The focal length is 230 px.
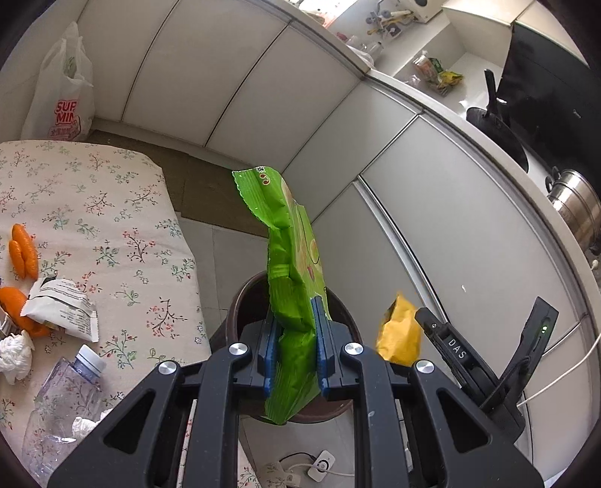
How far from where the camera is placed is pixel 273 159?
3.399 ft

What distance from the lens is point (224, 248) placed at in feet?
2.426

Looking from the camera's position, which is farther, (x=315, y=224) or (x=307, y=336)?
(x=315, y=224)

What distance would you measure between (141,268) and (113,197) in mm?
145

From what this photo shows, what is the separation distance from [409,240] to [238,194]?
71.6cm

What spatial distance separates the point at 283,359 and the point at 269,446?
53.4 cm

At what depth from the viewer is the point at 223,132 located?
850mm

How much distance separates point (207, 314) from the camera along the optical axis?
22.24 inches

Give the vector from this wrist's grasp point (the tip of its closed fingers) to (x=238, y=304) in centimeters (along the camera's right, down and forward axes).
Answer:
(-7.7, 4.0, 16.5)

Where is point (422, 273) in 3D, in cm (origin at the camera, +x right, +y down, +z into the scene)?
(31.1, 6.1, 50.8)

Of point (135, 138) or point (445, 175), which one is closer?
point (445, 175)

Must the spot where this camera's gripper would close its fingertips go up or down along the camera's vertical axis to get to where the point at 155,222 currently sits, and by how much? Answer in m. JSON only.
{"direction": "up", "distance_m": 0.078}

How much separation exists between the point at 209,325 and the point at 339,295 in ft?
1.303

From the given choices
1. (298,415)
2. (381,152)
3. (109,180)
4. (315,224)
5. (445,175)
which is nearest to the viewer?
(298,415)

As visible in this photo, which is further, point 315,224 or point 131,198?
point 315,224

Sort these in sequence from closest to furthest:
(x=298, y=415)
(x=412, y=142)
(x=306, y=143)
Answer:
(x=298, y=415)
(x=412, y=142)
(x=306, y=143)

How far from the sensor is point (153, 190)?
35.8 centimetres

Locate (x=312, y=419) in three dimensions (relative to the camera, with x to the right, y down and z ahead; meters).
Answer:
(0.022, 0.225, 0.244)

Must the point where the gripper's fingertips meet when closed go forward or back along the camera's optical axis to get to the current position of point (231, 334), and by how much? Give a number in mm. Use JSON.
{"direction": "forward", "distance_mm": 134}

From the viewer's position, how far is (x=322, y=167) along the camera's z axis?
882mm

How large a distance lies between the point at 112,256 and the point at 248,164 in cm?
87.9

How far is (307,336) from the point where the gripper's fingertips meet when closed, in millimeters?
39

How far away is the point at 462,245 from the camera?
0.441 metres

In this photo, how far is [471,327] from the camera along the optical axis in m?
0.383

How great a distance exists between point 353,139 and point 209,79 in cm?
59.4

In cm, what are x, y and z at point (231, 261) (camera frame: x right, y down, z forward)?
(-20.9, 4.3, 72.8)

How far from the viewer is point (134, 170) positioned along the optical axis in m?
0.349
